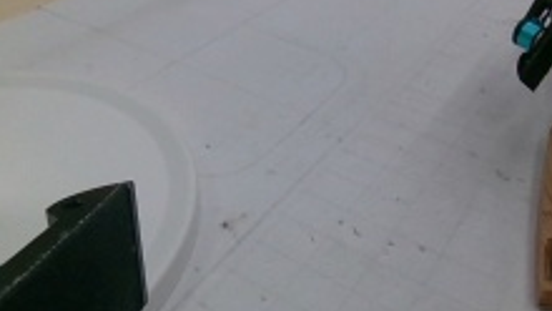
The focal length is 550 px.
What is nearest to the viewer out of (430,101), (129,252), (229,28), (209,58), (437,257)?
(129,252)

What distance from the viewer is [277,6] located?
1.420ft

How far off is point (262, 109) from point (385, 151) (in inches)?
3.04

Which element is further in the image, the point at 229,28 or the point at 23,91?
the point at 229,28

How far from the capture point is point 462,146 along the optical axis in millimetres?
298

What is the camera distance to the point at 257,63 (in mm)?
364

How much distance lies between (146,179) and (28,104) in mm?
93

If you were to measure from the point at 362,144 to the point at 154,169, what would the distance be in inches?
4.38

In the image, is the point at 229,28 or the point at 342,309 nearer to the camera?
the point at 342,309

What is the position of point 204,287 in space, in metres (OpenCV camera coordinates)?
(-0.029, 0.054, 0.223)

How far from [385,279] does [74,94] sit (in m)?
0.198

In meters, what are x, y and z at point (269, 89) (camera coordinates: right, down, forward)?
(-0.003, -0.041, 0.340)

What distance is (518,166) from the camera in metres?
0.286

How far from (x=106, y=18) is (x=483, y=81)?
26.8cm

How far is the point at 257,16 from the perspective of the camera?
0.419 m

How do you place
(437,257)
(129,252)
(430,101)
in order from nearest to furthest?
(129,252) < (437,257) < (430,101)

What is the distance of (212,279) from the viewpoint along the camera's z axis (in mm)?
226

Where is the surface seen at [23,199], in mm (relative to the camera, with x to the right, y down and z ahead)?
(-109, 19, 248)

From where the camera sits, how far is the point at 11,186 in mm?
253

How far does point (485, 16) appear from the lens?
0.434 m

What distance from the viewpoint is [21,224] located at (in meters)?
0.236

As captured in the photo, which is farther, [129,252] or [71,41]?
[71,41]

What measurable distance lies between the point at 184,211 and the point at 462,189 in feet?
0.454
